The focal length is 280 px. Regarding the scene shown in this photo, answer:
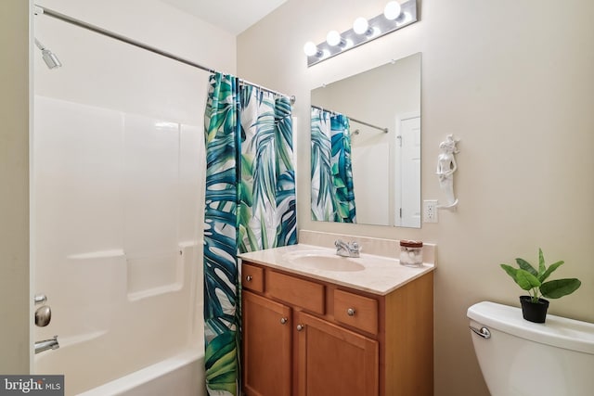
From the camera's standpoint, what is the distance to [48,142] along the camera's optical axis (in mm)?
1657

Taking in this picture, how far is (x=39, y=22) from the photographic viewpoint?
5.35 feet

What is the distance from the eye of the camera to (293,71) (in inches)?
84.5

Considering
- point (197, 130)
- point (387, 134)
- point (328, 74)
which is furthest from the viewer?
point (197, 130)

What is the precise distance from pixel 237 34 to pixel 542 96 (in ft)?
7.86

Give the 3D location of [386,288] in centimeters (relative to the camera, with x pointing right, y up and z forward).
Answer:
(35, -35, 108)

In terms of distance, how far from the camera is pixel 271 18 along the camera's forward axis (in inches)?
90.2

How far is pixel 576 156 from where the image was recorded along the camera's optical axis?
3.53 feet

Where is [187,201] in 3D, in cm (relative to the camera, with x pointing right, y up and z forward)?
(-89, -3, 226)

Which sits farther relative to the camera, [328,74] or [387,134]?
[328,74]

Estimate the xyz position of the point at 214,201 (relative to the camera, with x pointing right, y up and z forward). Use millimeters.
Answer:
(-484, -22, 1649)

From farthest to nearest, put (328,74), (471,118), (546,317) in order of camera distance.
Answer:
(328,74)
(471,118)
(546,317)

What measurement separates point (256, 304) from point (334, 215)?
75cm

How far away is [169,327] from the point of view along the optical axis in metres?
2.11

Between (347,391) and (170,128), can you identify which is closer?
(347,391)

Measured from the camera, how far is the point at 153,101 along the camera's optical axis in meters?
2.09

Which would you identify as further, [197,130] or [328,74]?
[197,130]

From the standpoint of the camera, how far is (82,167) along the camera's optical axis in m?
1.77

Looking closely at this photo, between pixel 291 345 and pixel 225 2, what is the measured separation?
2417mm

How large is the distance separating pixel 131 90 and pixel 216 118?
0.82m

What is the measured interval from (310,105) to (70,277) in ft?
6.29

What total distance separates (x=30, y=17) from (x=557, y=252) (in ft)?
5.51

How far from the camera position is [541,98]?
1144 millimetres
